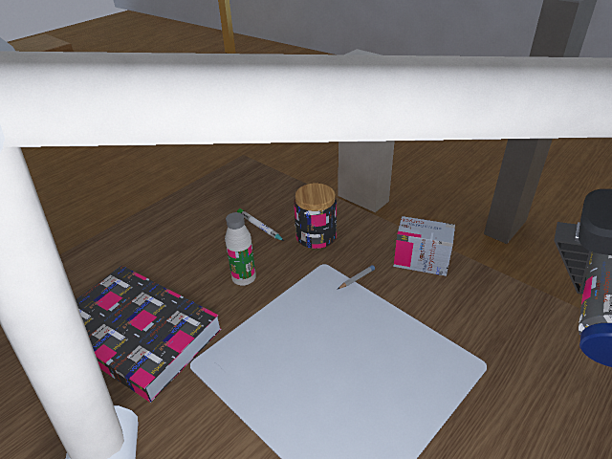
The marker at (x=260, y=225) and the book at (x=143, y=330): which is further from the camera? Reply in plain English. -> Of the marker at (x=260, y=225) and the book at (x=143, y=330), the one farther from the camera is the marker.
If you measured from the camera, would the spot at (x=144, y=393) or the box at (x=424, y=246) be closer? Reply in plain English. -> Between the spot at (x=144, y=393) and the box at (x=424, y=246), the one more in the foreground is the spot at (x=144, y=393).
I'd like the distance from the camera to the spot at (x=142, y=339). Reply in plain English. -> The image puts the spot at (x=142, y=339) at a depth of 747 millimeters.
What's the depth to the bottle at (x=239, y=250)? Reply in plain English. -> Along the camera's viewing axis, the bottle at (x=239, y=250) is 829 millimeters out.
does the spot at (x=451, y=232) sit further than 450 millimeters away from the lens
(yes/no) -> yes
